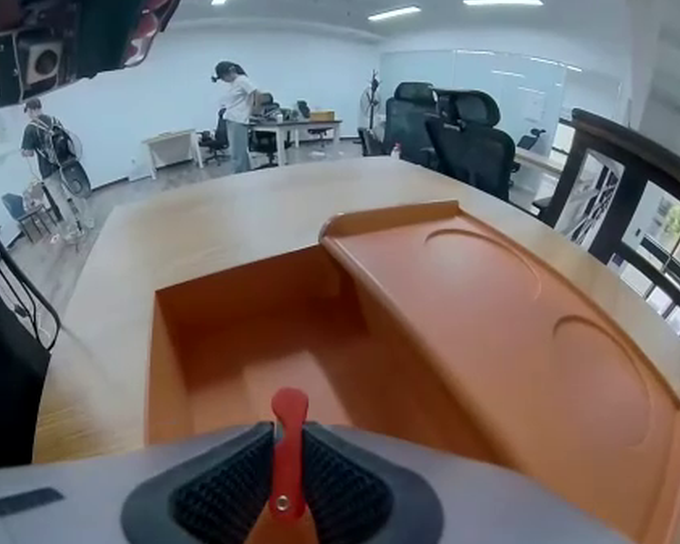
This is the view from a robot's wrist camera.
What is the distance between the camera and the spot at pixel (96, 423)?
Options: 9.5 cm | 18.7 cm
9.5 cm
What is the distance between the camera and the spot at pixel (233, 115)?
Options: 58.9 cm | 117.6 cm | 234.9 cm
234.9 cm
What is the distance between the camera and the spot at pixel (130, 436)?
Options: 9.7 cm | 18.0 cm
9.7 cm
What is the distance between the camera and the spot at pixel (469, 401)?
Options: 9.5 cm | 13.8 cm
9.5 cm
